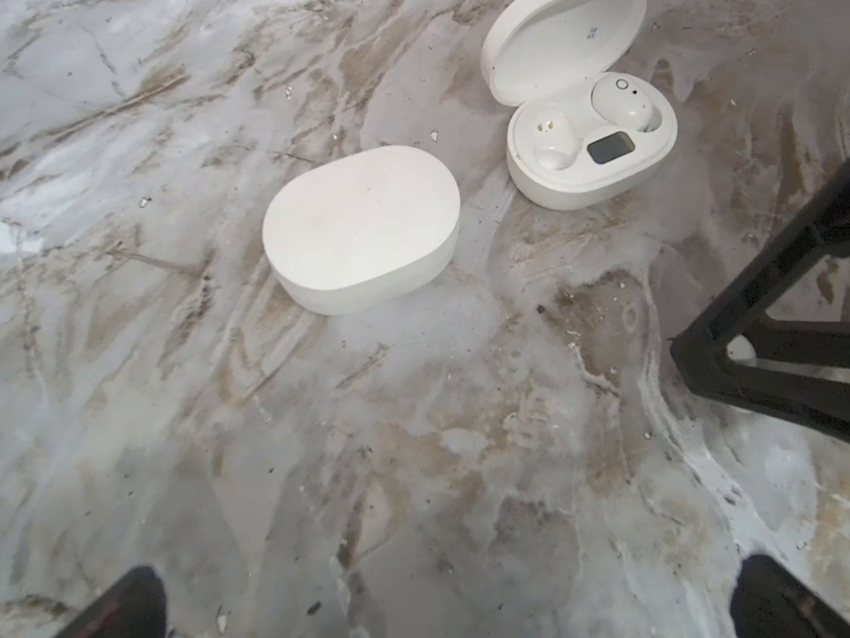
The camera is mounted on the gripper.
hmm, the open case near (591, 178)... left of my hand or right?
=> Confirmed: right.
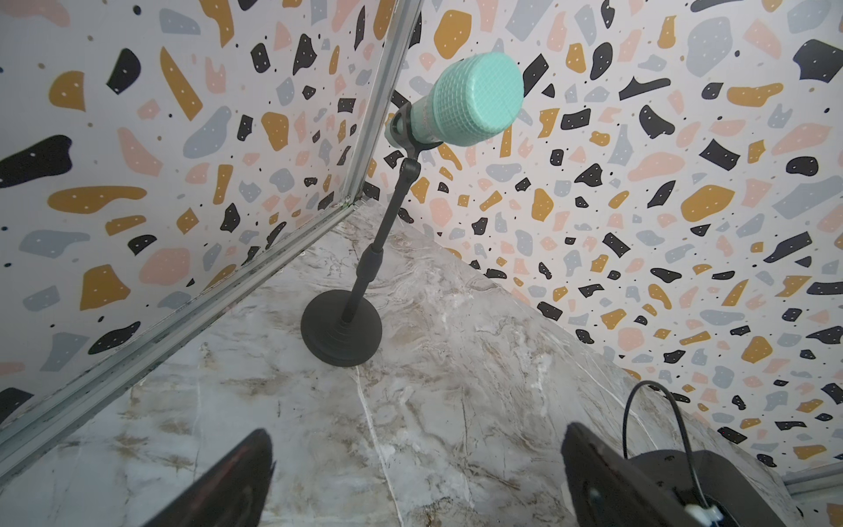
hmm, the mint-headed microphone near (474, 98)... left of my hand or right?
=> Confirmed: right.
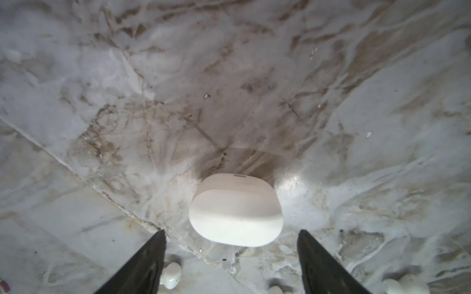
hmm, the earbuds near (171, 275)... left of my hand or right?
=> Confirmed: left.
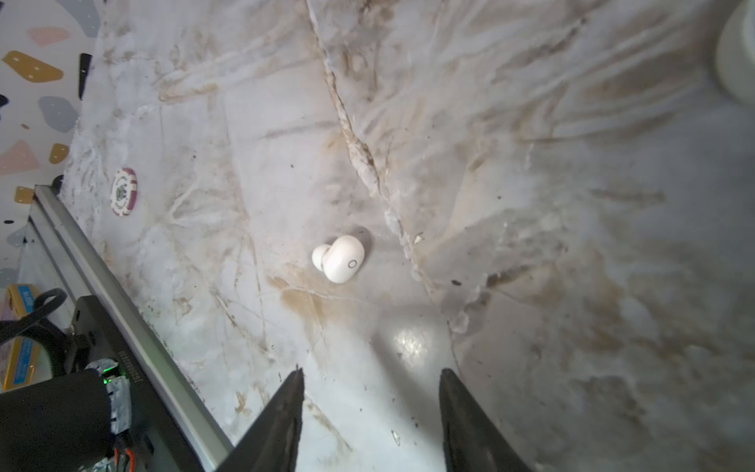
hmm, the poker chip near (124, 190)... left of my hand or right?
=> Confirmed: left.
